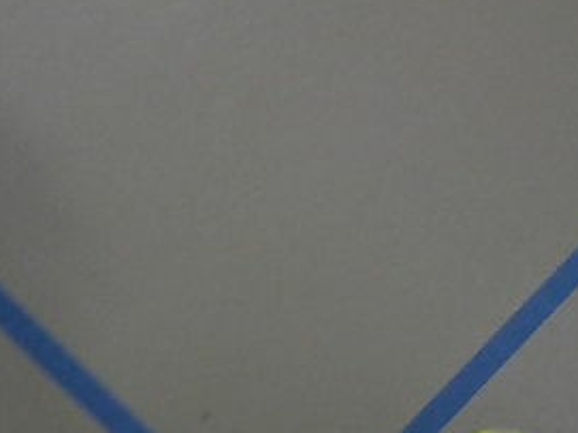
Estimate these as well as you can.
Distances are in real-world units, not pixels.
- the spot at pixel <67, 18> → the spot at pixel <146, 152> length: 51mm
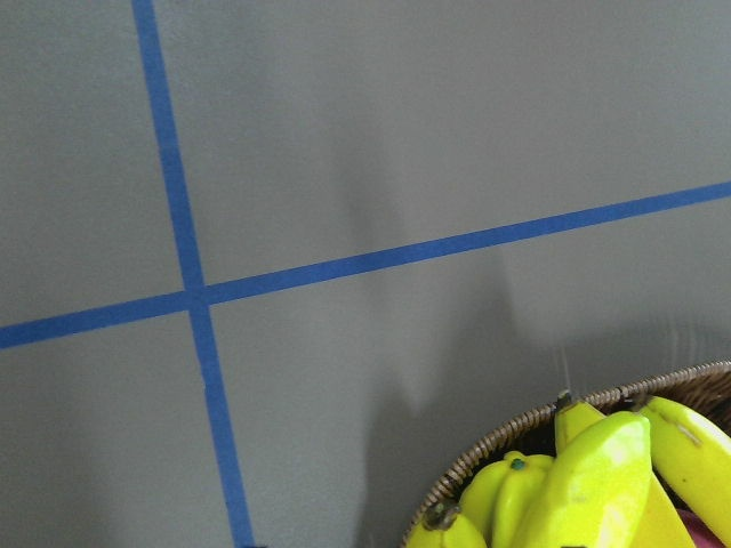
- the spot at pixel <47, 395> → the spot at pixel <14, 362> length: 22mm
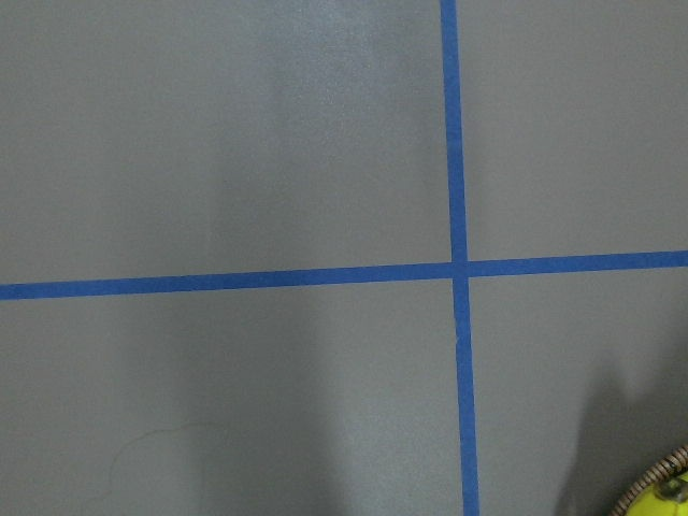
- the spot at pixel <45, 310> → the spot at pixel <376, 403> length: 221mm
